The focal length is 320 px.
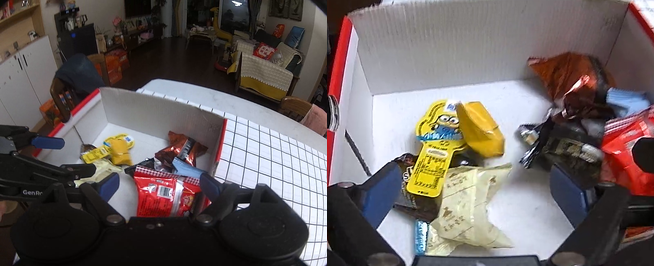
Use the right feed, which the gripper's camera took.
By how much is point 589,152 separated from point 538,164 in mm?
44

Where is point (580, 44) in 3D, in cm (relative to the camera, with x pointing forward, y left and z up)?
(30.3, -9.3, 8.8)

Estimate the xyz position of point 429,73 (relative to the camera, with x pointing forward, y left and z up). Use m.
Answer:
(0.316, 0.062, 0.060)

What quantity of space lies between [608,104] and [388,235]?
0.705 ft

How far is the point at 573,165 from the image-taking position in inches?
9.63

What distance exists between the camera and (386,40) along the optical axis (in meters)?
0.274

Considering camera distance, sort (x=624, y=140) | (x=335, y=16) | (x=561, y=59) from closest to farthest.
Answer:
(x=624, y=140)
(x=561, y=59)
(x=335, y=16)

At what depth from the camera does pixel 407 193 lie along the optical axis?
9.23 inches

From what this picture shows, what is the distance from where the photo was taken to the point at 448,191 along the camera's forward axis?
9.17 inches

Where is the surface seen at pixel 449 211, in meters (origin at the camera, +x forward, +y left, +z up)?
(0.223, 0.029, -0.057)

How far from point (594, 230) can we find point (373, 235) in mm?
55

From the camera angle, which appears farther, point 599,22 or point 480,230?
point 599,22

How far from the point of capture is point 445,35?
0.916 ft

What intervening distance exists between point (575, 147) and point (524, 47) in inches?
4.53

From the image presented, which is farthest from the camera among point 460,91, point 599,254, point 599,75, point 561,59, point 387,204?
point 460,91

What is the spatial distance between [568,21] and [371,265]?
27.6cm

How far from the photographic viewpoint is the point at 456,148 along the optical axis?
0.268 metres

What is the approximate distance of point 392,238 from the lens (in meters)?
0.249

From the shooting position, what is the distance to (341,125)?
19.9 cm

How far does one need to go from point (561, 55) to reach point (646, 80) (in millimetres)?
90

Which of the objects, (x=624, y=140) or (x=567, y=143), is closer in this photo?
(x=624, y=140)

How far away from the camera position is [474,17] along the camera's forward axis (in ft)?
0.879

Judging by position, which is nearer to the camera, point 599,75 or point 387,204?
point 387,204
